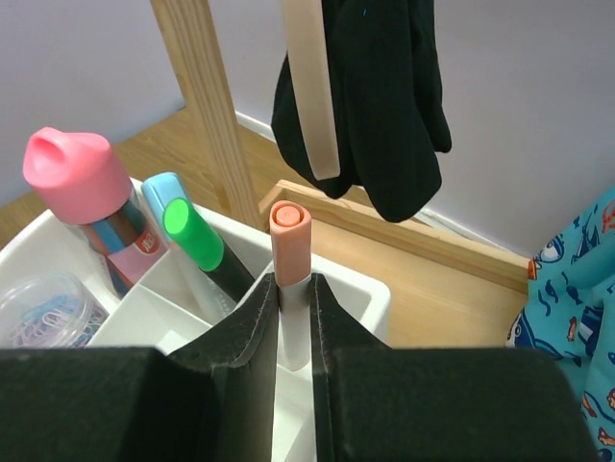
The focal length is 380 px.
Q: Do you need to move left to be aligned with the green cap @ 186,228? Return JSON.
A: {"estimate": true}
Q: If we only count the gripper's forward direction, how far is the salmon-pink cap @ 75,172 from the fingertips (m)? Return JSON.
A: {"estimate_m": 0.055}
Q: Determine the left-right offset of the blue cap @ 160,188 from the fingertips. (Unit: m) Return JSON. Use signs: + is right.
A: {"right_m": -0.080}
Q: How much left-right adjustment before the fingers are lined up with the salmon-pink cap @ 75,172 (m)? Return JSON. Count right as positive.
A: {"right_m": -0.104}
Q: Along the approach direction, how far is the green cap @ 186,228 past the fingertips (m)? Return JSON.
A: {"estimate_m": 0.036}
